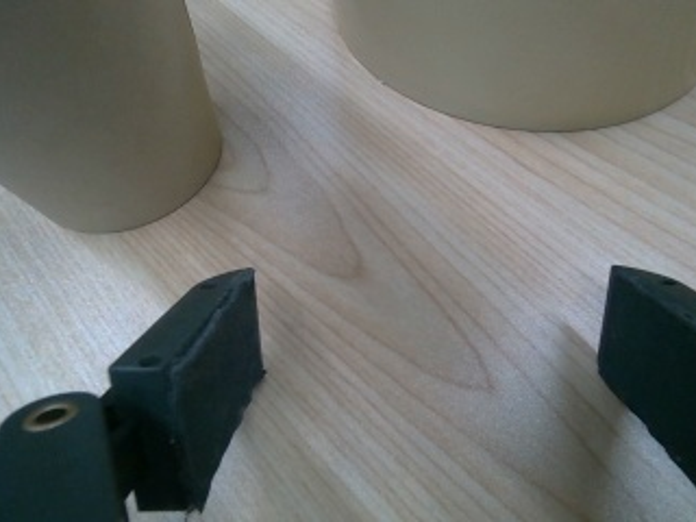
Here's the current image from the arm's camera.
Q1. In this picture, how far from the camera is pixel (564,481)?
A1. 8.8 cm.

Q2. If you measured straight from pixel (564,481) to pixel (253,388) with a ruler, what would you get?
A2. 6.5 cm.

Q3. Tell me: pixel (253,388) or pixel (607,329), which is nearer the camera?
A3. Pixel (607,329).

Q4. pixel (416,94) vs pixel (505,460), which is further away
A4. Pixel (416,94).

Q5. Does pixel (144,170) lie beyond 20 cm of the camera? Write 1 for yes and 0 for no.
A5. 0

Q6. How far back from the lens is pixel (9,133)?
A6. 9.3 cm.

